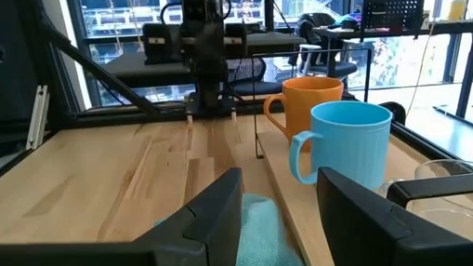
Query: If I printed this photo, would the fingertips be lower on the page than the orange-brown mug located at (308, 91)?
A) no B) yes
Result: B
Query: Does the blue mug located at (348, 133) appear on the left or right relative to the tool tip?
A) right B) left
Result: A
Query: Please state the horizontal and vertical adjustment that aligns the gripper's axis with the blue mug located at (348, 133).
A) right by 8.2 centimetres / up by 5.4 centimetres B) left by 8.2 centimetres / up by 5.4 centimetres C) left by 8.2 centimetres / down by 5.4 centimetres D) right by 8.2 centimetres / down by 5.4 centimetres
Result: D
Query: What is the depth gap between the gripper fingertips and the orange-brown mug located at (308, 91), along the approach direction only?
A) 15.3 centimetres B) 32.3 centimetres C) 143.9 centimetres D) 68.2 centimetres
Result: B
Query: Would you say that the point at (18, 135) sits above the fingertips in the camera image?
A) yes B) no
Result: A
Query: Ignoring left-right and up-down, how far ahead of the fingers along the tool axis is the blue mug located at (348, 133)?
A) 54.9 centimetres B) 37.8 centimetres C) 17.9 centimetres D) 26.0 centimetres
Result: C
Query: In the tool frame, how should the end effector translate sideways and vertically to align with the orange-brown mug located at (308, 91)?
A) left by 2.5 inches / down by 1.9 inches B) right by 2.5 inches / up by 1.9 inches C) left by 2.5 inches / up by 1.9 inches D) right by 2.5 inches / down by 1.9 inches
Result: D
